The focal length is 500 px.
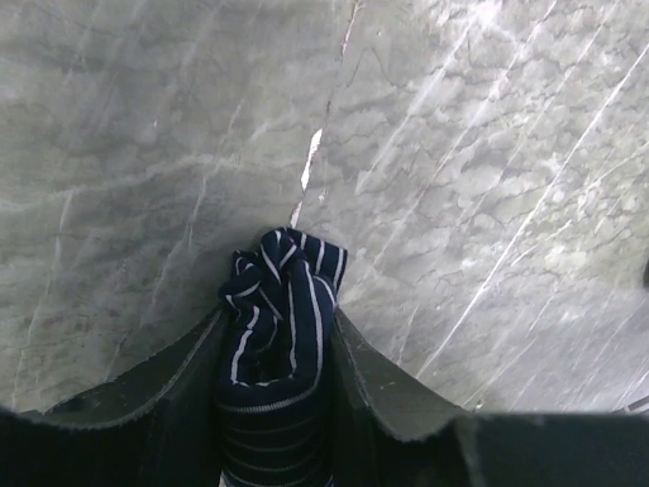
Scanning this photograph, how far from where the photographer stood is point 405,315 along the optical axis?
214mm

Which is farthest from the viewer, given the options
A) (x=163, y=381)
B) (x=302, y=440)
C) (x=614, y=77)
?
(x=614, y=77)

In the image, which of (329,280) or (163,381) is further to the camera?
(329,280)

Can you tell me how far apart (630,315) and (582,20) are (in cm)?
28.2

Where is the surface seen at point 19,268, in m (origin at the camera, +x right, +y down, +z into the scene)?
(-0.072, 0.006, 0.112)

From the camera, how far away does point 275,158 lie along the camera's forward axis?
0.466ft

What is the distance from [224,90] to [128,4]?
29 millimetres

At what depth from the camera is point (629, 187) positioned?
0.29m

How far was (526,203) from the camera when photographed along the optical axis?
23.2 cm

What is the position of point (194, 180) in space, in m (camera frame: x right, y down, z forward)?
(-0.034, -0.017, 0.130)

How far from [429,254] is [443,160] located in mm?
41

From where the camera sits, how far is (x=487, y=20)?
16.9 centimetres

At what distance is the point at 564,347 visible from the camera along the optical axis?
342 mm

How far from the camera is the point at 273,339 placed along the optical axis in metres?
0.13

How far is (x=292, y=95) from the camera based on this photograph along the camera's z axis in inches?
5.38

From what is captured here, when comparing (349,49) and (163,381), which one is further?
(349,49)

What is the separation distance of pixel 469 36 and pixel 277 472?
14.6cm

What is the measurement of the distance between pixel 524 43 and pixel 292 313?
0.13 meters

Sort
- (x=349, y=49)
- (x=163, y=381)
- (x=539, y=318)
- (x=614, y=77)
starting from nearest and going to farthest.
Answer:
(x=163, y=381) < (x=349, y=49) < (x=614, y=77) < (x=539, y=318)

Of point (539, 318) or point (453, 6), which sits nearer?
point (453, 6)

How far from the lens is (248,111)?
13.1 centimetres

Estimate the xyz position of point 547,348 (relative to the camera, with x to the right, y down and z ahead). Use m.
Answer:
(0.144, 0.068, 0.324)

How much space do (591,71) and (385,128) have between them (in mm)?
115
